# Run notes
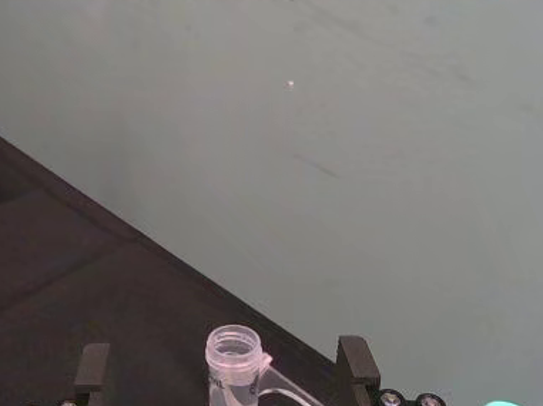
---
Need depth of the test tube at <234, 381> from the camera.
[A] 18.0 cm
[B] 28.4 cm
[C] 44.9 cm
A
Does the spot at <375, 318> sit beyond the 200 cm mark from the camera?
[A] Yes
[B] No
B
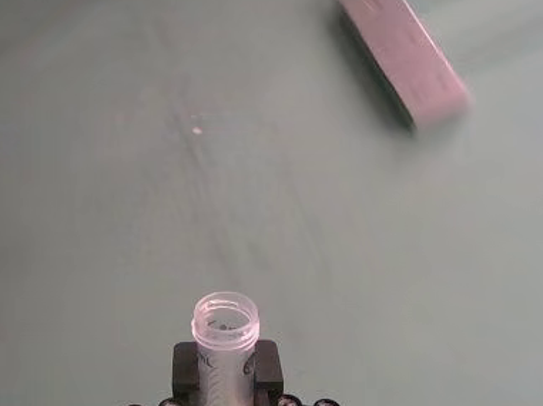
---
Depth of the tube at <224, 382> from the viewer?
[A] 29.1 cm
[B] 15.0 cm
B
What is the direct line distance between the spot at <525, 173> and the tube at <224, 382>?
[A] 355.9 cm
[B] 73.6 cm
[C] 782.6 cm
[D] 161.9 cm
B
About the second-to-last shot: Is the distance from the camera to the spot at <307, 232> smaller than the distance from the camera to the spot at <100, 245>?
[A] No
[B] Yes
A
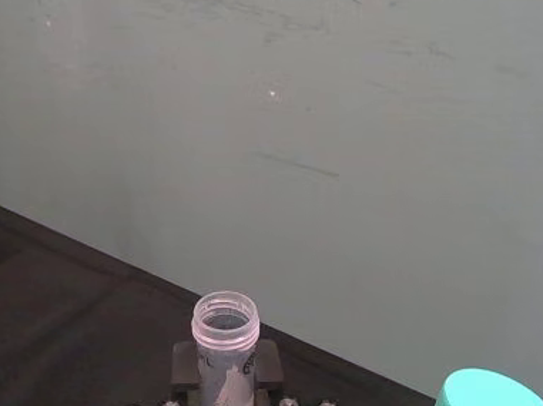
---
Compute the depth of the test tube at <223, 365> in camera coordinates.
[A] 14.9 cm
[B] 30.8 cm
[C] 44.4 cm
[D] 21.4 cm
A
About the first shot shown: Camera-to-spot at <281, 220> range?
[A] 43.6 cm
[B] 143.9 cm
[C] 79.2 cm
C
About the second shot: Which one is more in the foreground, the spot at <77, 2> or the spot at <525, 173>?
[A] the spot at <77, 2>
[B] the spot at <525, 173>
B
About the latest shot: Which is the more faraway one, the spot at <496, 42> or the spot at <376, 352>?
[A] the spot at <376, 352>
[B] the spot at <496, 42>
A
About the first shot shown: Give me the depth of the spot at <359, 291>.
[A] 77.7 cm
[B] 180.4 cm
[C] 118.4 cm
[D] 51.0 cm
A
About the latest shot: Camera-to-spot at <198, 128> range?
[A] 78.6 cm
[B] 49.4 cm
A
